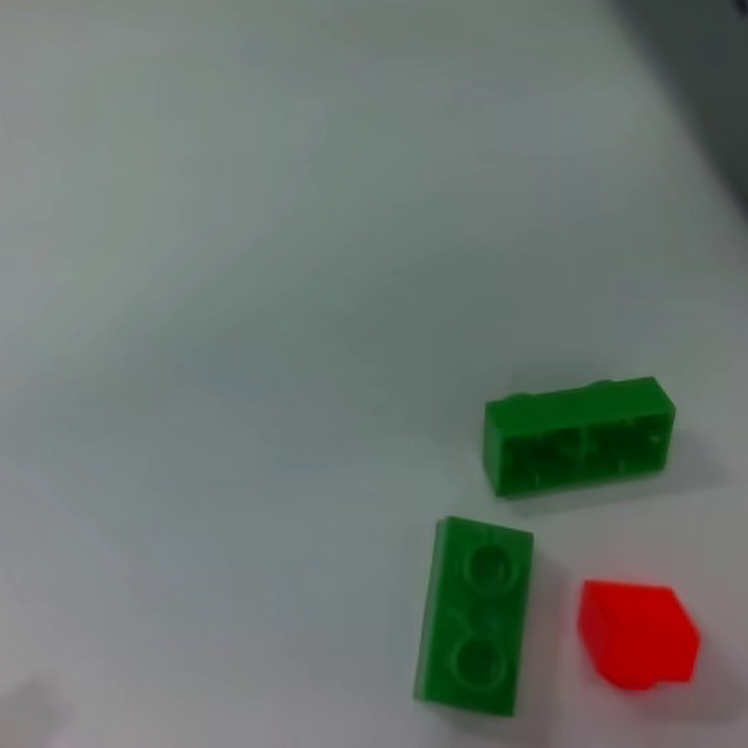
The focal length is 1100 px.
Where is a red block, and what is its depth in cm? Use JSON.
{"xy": [641, 639], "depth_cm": 18.4}
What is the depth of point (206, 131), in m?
0.225
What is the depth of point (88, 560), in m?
0.197
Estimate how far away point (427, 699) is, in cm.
18.4
